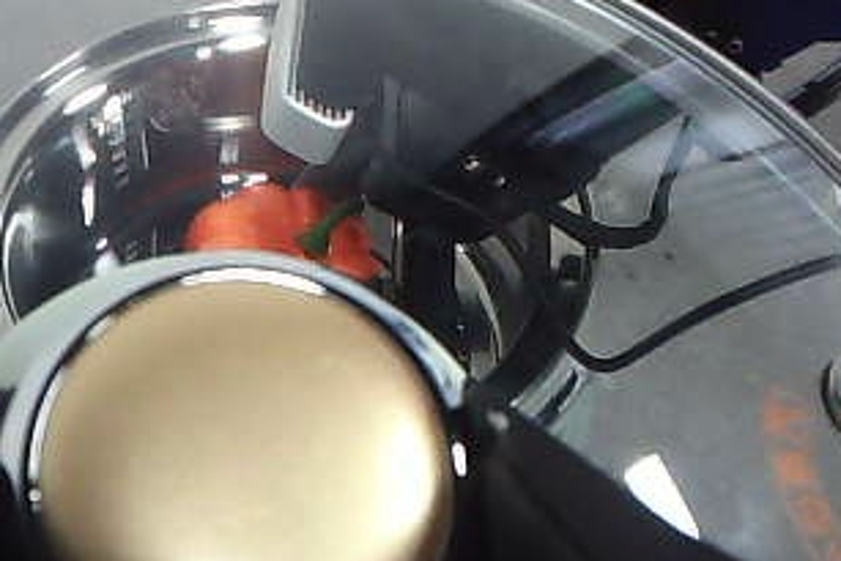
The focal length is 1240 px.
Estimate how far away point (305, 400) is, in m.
0.110
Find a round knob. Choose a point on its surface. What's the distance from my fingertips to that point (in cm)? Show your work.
Where the fingertips would meet: pixel (235, 424), depth ≈ 13.3 cm
Round knob: pixel (245, 474), depth ≈ 10.6 cm
Ahead = object depth - fingertip depth = 10.6 - 13.3 = -2.7 cm
Right of the fingertips ≈ 0.1 cm
Down from the fingertips ≈ -0.1 cm
Total distance = sqrt(ahead^2 + right^2 + down^2) = sqrt((-2.7)^2 + 0.1^2 + (-0.1)^2) = 2.7 cm
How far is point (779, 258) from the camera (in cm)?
21.8
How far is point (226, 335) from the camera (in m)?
0.114
